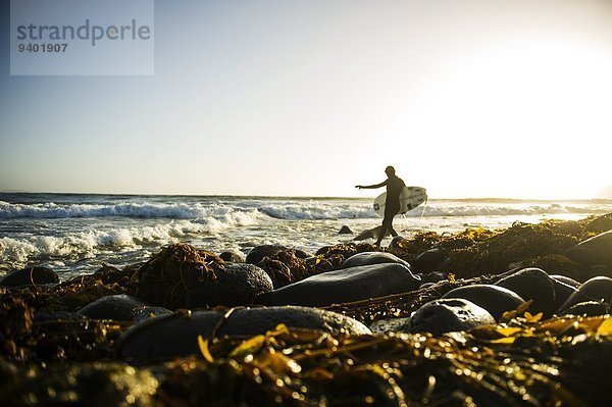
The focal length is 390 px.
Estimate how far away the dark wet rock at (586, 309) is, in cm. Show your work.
Edge pixels: (562, 312), (611, 312)
Real span: about 38.2 cm
Span in pixels = 611 - 562 = 49 px
Distance = focal length * real span / span in pixels = 390 * 38.2 / 49 = 304.0 cm
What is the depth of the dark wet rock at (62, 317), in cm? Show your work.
Edge pixels: (33, 319), (85, 318)
Real span: about 32.4 cm
Span in pixels = sqrt((85 - 33)^2 + (319 - 318)^2) = 52 px
Distance = focal length * real span / span in pixels = 390 * 32.4 / 52 = 243.0 cm
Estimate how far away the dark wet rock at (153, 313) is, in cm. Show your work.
Edge pixels: (134, 321), (172, 311)
Real span: about 36.2 cm
Span in pixels = sqrt((172 - 134)^2 + (321 - 311)^2) = 39 px
Distance = focal length * real span / span in pixels = 390 * 36.2 / 39 = 362.0 cm
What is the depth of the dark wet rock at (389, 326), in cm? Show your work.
Edge pixels: (369, 327), (408, 324)
Real span: about 31.1 cm
Span in pixels = sqrt((408 - 369)^2 + (327 - 324)^2) = 39 px
Distance = focal length * real span / span in pixels = 390 * 31.1 / 39 = 311.0 cm
